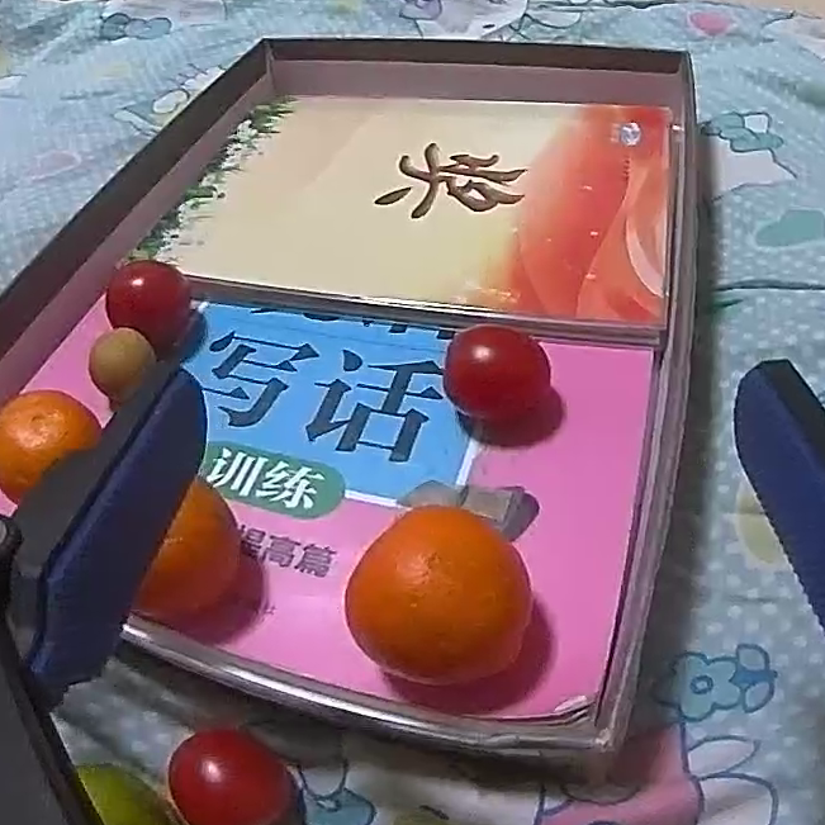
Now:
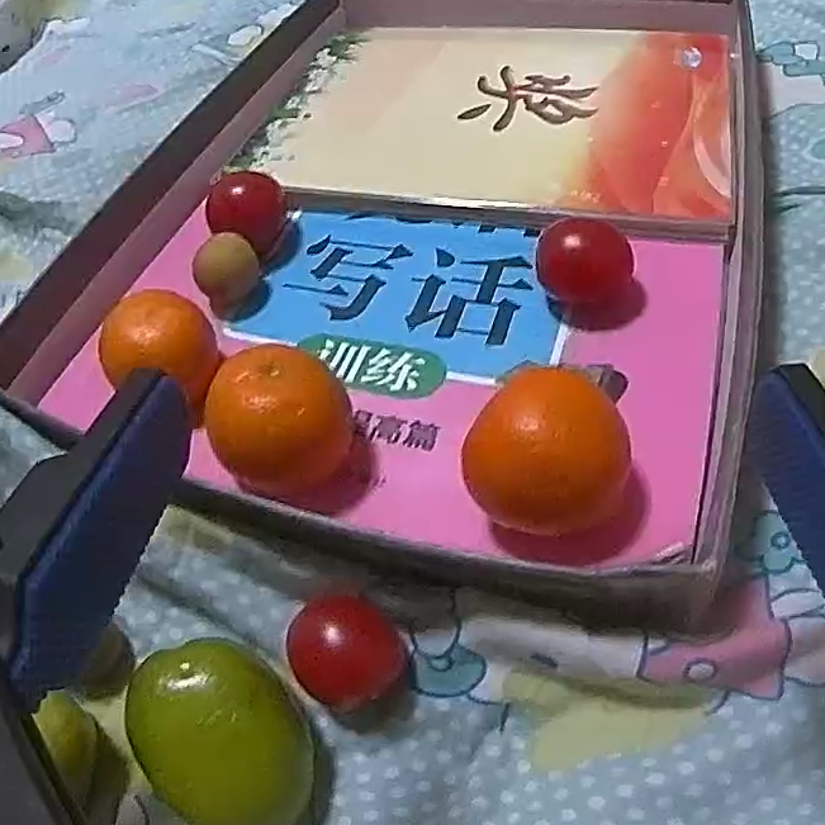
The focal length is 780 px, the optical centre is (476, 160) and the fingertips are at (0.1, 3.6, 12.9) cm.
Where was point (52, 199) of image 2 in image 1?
out of view
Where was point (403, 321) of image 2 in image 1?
[304, 430]
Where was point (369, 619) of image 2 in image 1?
[253, 754]
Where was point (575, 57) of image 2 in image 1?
[506, 134]
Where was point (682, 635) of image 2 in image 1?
[583, 792]
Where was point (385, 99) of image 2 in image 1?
[303, 178]
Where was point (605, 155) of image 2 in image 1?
[529, 247]
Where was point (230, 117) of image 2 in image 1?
[143, 193]
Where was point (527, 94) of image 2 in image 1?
[451, 176]
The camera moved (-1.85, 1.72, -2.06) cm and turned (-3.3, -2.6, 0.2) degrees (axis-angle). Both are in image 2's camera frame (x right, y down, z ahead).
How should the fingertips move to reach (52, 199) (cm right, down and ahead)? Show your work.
Same point in image 1: out of view, so can't triangulate
Depth by eye: about 30.4 cm
Right of the camera: about -18.5 cm
Down from the camera: about 1.7 cm
From the fingertips = (right, down, depth) - fingertips = (-18.5, 1.7, 30.4) - (0.1, 3.6, 12.9) = (-18.6, -1.9, 17.5) cm
Would closing now pinch that exact spot? no
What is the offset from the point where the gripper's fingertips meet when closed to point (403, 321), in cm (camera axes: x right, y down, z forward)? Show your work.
Same point in image 1: (304, 430)
Lens distortion: too large to triangulate
Depth by eye: about 25.1 cm
Right of the camera = (x - centre x) * depth / focal length = (403 - 476) * 25.1 / 780 = -2.3 cm
Down from the camera = (y - centre y) * depth / focal length = (321 - 160) * 25.1 / 780 = 5.2 cm
From the fingertips = (right, down, depth) - fingertips = (-2.3, 5.2, 25.1) - (0.1, 3.6, 12.9) = (-2.4, 1.6, 12.2) cm
Would closing now pinch that exact spot? no
